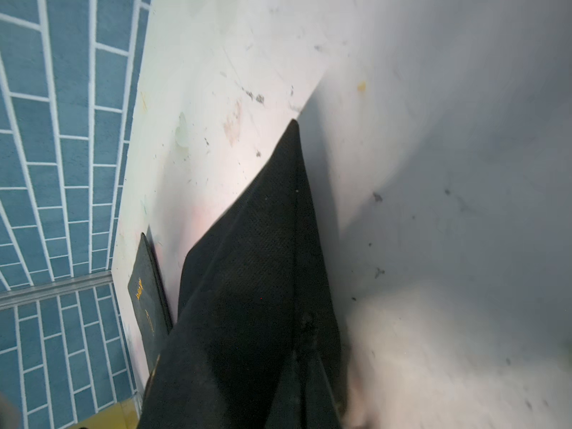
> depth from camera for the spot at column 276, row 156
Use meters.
~0.125m.
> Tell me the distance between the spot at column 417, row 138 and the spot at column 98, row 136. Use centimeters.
~49.5cm.
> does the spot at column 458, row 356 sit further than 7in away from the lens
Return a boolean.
False
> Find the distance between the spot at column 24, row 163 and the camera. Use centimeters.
~40.5cm.
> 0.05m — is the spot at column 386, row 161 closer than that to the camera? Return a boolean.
False
